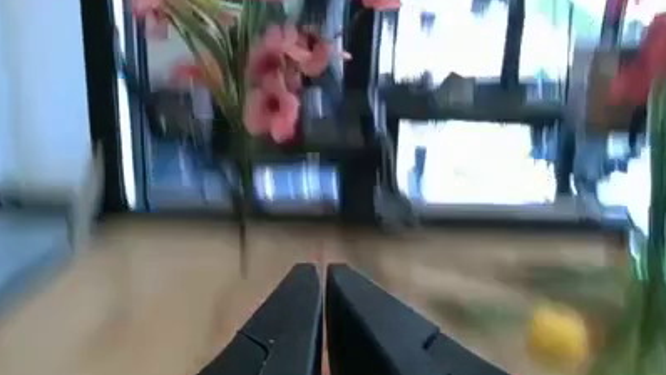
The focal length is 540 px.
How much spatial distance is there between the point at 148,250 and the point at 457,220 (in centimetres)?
44.0

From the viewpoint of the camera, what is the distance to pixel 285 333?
7.4 cm

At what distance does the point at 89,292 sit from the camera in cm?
56.5

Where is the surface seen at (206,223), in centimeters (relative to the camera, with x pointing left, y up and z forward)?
(19.2, -5.5, 80.9)

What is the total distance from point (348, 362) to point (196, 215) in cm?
76.9

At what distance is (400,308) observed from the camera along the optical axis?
0.278 feet

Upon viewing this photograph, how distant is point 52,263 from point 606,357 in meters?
0.59

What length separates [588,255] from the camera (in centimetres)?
72.4

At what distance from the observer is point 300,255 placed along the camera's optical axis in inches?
27.51

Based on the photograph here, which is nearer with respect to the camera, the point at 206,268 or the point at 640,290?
the point at 640,290

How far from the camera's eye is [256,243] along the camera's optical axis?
0.73 m

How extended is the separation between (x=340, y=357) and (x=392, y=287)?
0.53 metres

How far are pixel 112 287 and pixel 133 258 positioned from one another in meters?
0.09

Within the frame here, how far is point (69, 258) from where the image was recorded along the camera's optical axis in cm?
65.8

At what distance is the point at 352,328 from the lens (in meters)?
0.08

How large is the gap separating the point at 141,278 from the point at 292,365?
0.59 meters

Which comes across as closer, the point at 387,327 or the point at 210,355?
the point at 387,327

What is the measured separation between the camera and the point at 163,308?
53.8 cm

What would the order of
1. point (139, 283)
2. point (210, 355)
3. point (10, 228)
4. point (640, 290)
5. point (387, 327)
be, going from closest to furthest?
point (387, 327) → point (640, 290) → point (210, 355) → point (139, 283) → point (10, 228)

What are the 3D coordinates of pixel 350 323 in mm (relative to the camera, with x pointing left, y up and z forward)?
(-2, -21, 83)

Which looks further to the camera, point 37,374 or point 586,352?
point 586,352

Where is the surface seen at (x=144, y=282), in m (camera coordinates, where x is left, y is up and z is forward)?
(0.215, -0.108, 0.600)

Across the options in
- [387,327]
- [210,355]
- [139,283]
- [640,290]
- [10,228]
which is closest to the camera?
[387,327]
